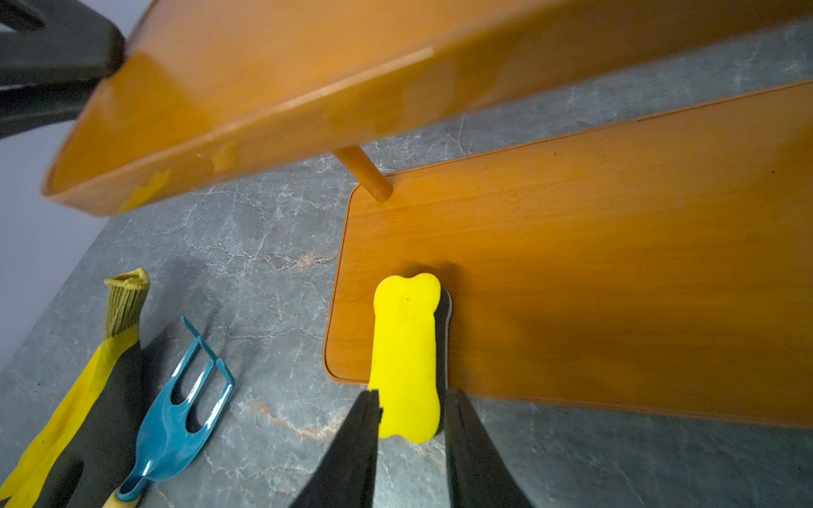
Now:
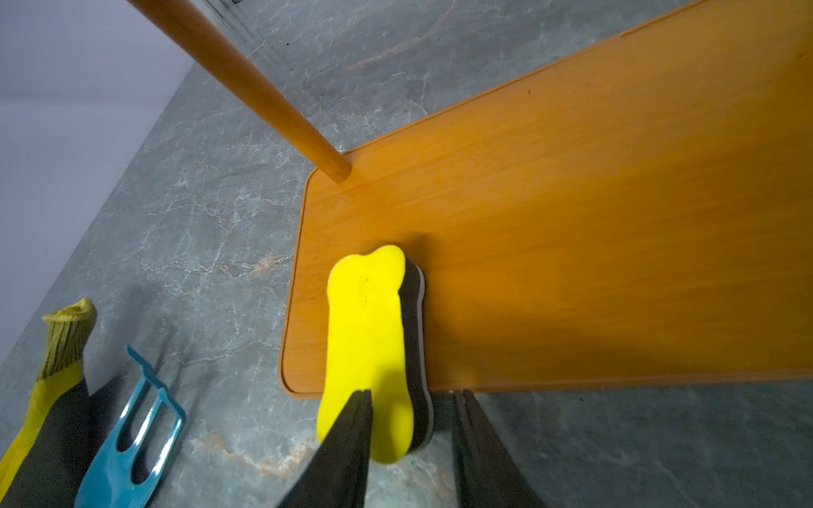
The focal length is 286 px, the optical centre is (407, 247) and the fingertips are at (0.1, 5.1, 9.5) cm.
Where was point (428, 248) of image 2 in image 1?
[457, 275]
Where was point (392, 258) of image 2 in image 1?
[430, 285]
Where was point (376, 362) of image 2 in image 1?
[412, 367]
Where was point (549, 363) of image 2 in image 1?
[545, 383]
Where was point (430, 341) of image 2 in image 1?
[452, 353]
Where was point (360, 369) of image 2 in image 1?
[398, 371]
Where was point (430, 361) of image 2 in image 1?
[452, 368]
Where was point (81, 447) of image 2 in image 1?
[137, 396]
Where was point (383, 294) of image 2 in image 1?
[421, 312]
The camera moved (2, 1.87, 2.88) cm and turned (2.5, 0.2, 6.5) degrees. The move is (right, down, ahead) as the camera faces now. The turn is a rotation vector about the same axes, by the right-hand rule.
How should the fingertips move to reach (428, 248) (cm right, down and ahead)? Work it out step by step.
Match in image 1: (457, 275)
Lens distortion: small
With the camera's turn undone = (457, 275) rotated by (-2.5, -0.2, -6.5) degrees = (460, 282)
Shift in y = 282 - 248 = 34 px
Pixels from centre = 282 - 247 = 35 px
Depth = (focal length · move down - pixels from centre · move ahead) / shift = (286 · 1.87 - 35 · 2.88) / 34 = (534.82 - 100.8) / 34 = 434.02 / 34 = 12.8 cm
Right of the camera = (x - centre x) · depth / focal length = (428 - 407) · 12.8 / 286 = 0.9 cm
Down from the camera = (y - centre y) · depth / focal length = (248 - 247) · 12.8 / 286 = 0.0 cm
From the fingertips = (right, down, depth) - fingertips = (0.9, 0.0, 12.8) - (0.1, 5.1, 9.5) = (0.8, -5.1, 3.3) cm
Between the fingers? no
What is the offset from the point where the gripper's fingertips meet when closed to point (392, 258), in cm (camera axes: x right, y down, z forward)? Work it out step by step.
Match in image 1: (430, 285)
Lens distortion: small
With the camera's turn undone = (430, 285) rotated by (-2.5, -0.2, -6.5) degrees = (434, 295)
Shift in x = 434 - 392 = 42 px
Pixels from centre = 434 - 407 = 27 px
Depth = (focal length · move right - pixels from centre · move ahead) / shift = (286 · 2 - 27 · 2.88) / 42 = (572 - 77.76) / 42 = 494.24 / 42 = 11.8 cm
Right of the camera = (x - centre x) · depth / focal length = (392 - 407) · 11.8 / 286 = -0.6 cm
Down from the camera = (y - centre y) · depth / focal length = (258 - 247) · 11.8 / 286 = 0.5 cm
From the fingertips = (right, down, depth) - fingertips = (-0.6, 0.5, 11.8) - (0.1, 5.1, 9.5) = (-0.7, -4.6, 2.3) cm
Between the fingers? no
